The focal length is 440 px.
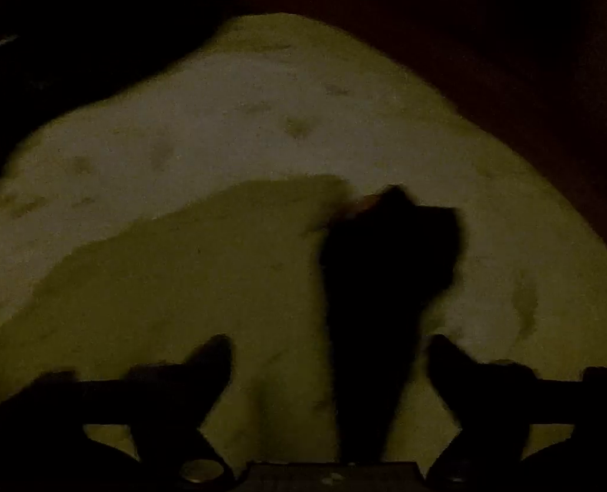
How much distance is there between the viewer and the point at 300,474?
6.3cm

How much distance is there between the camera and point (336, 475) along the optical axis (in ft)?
0.203

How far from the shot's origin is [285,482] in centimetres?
6.0

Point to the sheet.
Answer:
(258, 114)

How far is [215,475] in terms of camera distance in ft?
0.203
